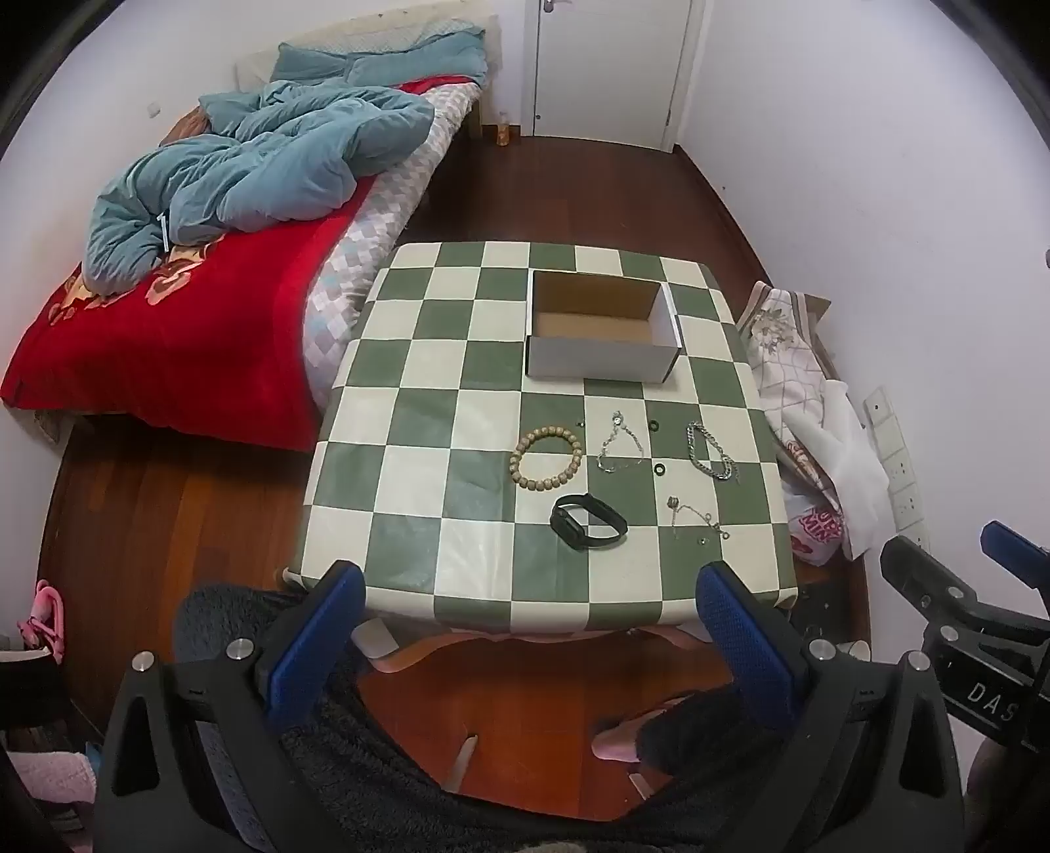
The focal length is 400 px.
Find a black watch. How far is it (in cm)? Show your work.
Pixel: (570, 531)
Edges: (568, 544), (603, 502)
Apparent size = sqrt((603 - 568)^2 + (544 - 502)^2) = 55 px
Real size ≈ 5.6 cm
Depth = focal length * real size / apparent size = 400 * 5.6 / 55 = 40.7 cm
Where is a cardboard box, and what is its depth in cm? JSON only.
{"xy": [592, 327], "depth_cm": 53.2}
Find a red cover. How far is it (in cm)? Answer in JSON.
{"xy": [198, 350], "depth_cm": 50.6}
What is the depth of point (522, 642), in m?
0.74
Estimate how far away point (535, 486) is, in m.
0.42
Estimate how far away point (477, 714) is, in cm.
66.6
